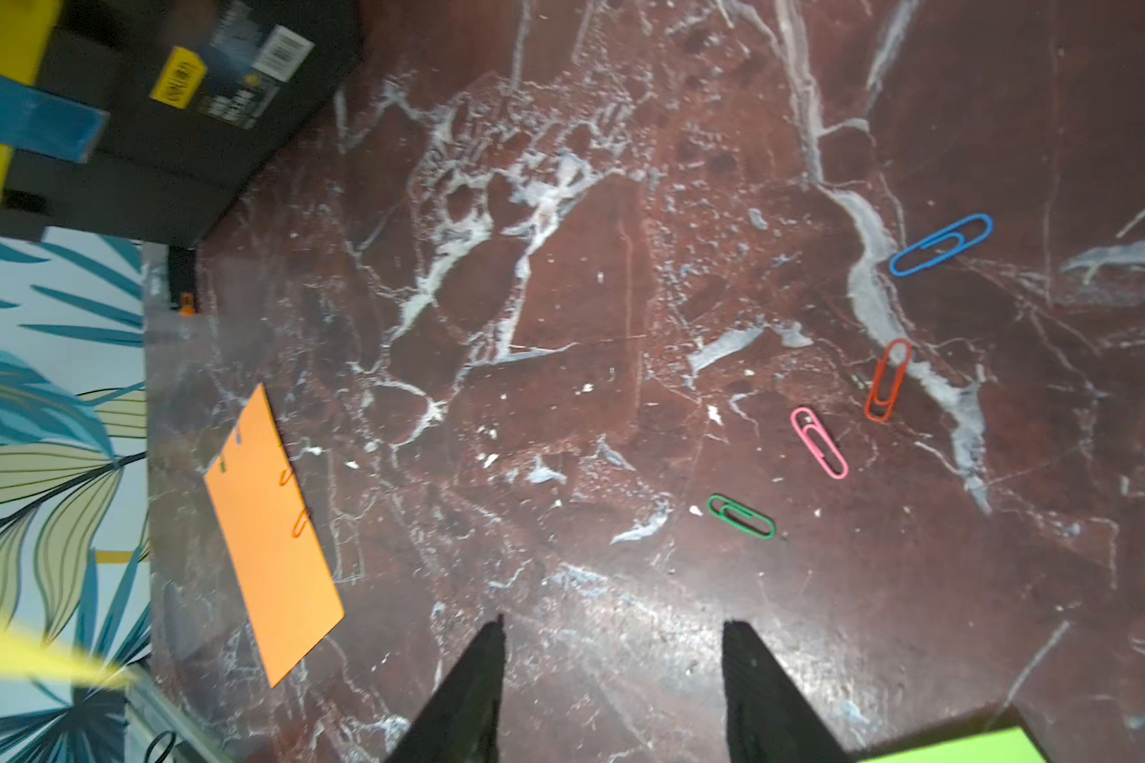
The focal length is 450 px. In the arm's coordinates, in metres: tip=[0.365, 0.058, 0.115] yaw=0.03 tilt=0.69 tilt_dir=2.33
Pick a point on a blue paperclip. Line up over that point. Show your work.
Blue paperclip: pixel (946, 233)
Spot straight below the gripper: (735, 530)
Error right in the image ~ 0.073 m
Error up in the image ~ 0.103 m
Image right, in the arm's axes = (cos(yaw), sin(yaw)) = (cos(0.03), sin(0.03)) = (1.000, 0.030)
Image up, in the arm's axes = (-sin(yaw), cos(yaw)) = (-0.030, 1.000)
Move = error right * image right + error up * image up = 0.073 * (1.000, 0.030) + 0.103 * (-0.030, 1.000) = (0.070, 0.105) m
Goal = tip + move = (0.365, 0.058) + (0.070, 0.105) = (0.435, 0.163) m
Length of the move = sqrt(0.070**2 + 0.105**2) = 0.126 m
Lined up before the move (within 0.02 m)? 0.126 >= 0.02, so no
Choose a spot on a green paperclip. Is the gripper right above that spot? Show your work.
Green paperclip: pixel (738, 508)
Spot straight below the gripper: (735, 530)
Error right in the image ~ 0.002 m
Error up in the image ~ 0.009 m
Image right, in the arm's axes = (cos(yaw), sin(yaw)) = (cos(0.03), sin(0.03)) = (1.000, 0.030)
Image up, in the arm's axes = (-sin(yaw), cos(yaw)) = (-0.030, 1.000)
Move = error right * image right + error up * image up = 0.002 * (1.000, 0.030) + 0.009 * (-0.030, 1.000) = (0.002, 0.009) m
Goal = tip + move = (0.365, 0.058) + (0.002, 0.009) = (0.367, 0.067) m
Length of the move = sqrt(0.002**2 + 0.009**2) = 0.009 m
Lined up (within 0.02 m)? 0.009 < 0.02, so yes
